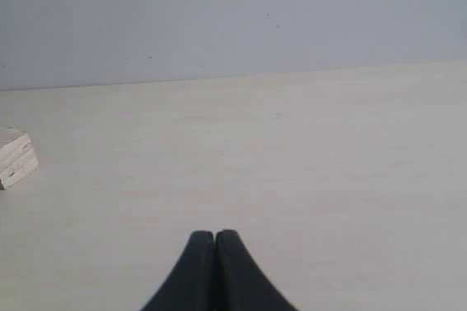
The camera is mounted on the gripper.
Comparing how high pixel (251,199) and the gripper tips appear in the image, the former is higher.
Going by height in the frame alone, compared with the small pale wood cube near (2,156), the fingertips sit lower.
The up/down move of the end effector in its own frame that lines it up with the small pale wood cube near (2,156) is 0.09 m down.
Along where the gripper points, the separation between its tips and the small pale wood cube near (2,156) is 0.32 m.
